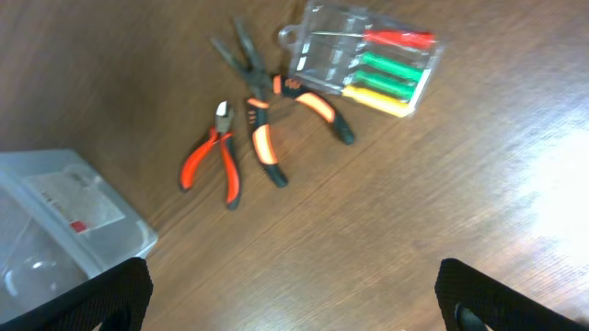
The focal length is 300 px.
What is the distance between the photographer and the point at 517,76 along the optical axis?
238mm

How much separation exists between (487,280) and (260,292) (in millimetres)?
303

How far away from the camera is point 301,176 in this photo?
0.302 metres

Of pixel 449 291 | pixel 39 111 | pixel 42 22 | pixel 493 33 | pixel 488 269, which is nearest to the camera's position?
pixel 449 291

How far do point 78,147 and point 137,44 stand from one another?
0.155 metres

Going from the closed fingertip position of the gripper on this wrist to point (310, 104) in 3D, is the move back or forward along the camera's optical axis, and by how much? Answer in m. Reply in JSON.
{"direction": "forward", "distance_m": 0.176}

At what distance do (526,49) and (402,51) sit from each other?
9.4 centimetres

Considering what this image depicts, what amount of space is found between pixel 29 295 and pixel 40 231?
120 mm

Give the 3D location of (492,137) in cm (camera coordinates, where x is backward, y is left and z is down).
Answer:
(-25.1, -17.0, -2.3)

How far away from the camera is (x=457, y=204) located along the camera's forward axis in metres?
0.268

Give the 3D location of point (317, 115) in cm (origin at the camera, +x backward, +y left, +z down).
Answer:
(-28.6, -2.4, -4.7)

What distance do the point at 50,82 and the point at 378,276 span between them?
0.445 metres

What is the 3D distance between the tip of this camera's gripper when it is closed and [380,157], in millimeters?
205

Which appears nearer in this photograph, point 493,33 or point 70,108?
point 493,33

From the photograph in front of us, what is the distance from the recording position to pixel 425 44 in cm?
23.6

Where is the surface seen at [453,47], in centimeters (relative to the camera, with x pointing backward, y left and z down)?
(-24.6, -13.4, -9.7)

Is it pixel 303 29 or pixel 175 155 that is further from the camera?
pixel 175 155

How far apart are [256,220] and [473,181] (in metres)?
0.213

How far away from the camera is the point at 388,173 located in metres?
0.279

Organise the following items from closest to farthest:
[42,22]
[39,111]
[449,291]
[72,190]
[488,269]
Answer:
1. [449,291]
2. [488,269]
3. [72,190]
4. [42,22]
5. [39,111]

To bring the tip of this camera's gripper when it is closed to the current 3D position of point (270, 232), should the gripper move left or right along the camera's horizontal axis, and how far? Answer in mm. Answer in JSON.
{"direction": "left", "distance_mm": 23}

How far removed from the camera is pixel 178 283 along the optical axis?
370 mm

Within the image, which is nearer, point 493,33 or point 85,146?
point 493,33

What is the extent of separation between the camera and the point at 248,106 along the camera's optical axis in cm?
30.1

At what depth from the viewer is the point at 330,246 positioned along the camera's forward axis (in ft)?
1.009

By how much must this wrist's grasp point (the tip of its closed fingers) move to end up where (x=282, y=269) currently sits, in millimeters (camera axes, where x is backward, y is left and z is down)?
(-233, 11, 81)

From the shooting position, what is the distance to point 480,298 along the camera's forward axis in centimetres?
7.3
